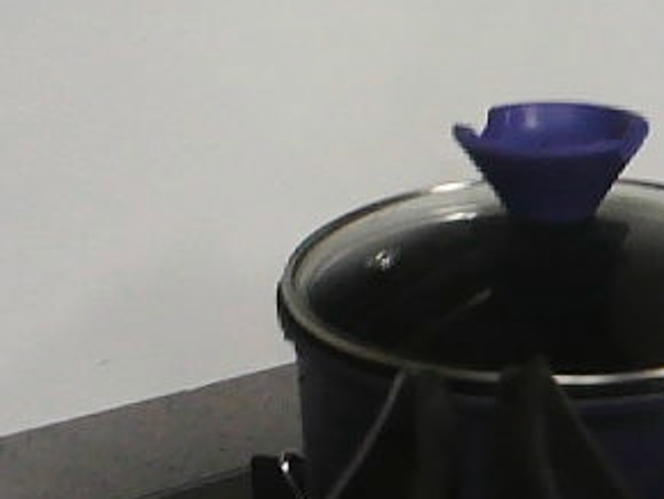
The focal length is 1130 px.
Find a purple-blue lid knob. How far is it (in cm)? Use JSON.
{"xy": [550, 159], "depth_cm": 32.9}
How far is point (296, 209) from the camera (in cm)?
59.4
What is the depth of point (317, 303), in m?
0.337
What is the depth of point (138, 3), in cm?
53.3
